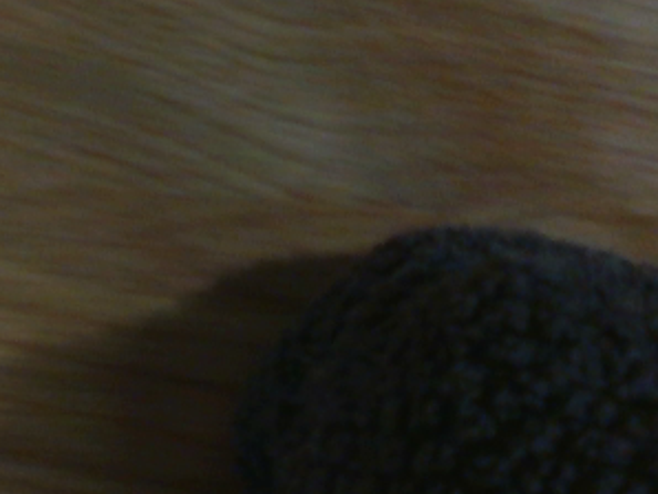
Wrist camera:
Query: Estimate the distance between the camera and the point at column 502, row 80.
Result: 0.224 metres from the camera.
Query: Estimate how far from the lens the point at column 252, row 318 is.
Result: 0.205 metres, roughly.
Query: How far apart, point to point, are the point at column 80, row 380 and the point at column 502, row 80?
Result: It's about 0.085 metres.
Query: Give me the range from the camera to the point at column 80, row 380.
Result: Close to 0.197 metres.
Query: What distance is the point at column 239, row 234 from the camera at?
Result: The point at column 239, row 234 sits about 0.208 metres away.
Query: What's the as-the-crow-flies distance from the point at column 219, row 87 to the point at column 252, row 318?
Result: Best guess: 0.038 metres.
